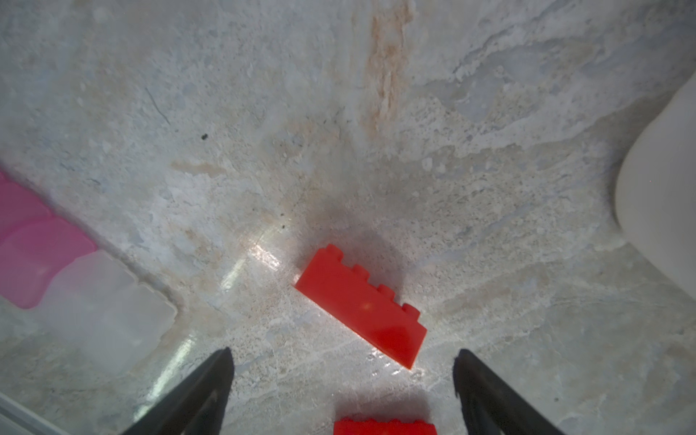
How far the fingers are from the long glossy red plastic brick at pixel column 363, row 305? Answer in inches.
1.0
